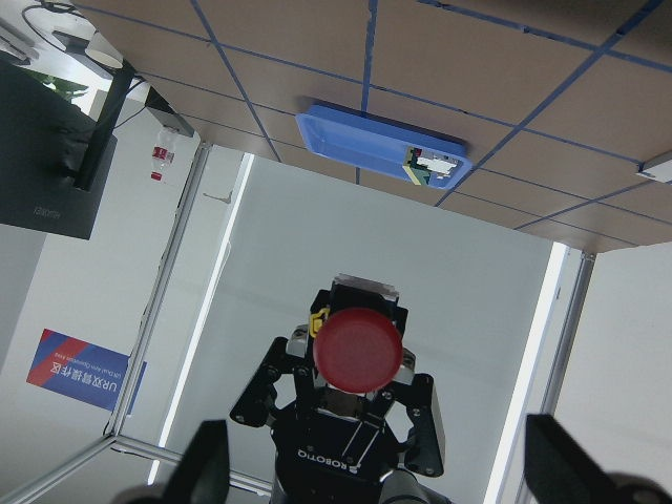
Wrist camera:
The alignment correction needed for the red cap near [357, 350] in the gripper's frame is 3 mm left and 8 mm up.
Relative to the camera, the red cap near [357, 350] sits at a depth of 216 mm.
